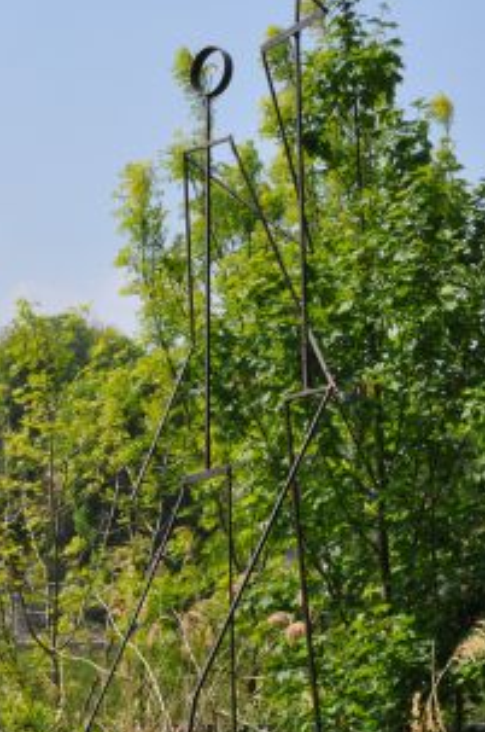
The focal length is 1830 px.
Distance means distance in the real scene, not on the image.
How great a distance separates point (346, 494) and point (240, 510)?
0.74 metres

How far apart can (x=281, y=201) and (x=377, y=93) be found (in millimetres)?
2410

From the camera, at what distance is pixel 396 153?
12454mm

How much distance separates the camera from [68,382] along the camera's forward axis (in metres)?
14.7

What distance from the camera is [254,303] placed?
39.7 ft

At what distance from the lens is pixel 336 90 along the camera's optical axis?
1259cm

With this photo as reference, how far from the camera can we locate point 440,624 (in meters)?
11.4

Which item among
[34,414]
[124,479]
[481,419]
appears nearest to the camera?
[481,419]

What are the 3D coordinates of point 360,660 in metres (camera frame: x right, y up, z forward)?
(0.70, -1.75, 11.06)

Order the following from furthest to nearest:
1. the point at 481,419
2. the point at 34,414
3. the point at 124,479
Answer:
the point at 124,479, the point at 34,414, the point at 481,419

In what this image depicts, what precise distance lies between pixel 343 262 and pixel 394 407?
99 cm

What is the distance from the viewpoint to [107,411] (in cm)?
1369

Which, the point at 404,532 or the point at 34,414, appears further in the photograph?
the point at 34,414

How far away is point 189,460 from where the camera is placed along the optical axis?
1354cm

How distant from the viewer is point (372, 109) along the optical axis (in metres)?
12.7

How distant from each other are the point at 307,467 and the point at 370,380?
2.17 ft

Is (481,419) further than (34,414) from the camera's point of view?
No

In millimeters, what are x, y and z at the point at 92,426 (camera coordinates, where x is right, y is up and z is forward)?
(-1127, -453, 13830)

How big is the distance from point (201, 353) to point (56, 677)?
2.64m

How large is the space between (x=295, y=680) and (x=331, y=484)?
3.94 feet

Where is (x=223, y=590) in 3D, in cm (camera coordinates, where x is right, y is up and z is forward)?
(-13, -143, 1187)

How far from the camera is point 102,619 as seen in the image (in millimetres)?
16343

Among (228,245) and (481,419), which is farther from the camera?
(228,245)
